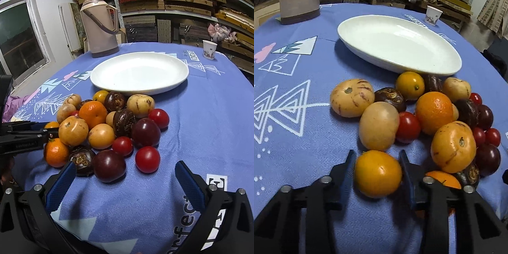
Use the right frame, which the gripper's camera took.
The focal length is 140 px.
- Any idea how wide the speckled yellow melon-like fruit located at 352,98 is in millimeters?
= 46
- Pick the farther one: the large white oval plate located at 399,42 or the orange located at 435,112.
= large white oval plate
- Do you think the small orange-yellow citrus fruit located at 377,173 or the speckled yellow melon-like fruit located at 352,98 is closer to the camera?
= small orange-yellow citrus fruit
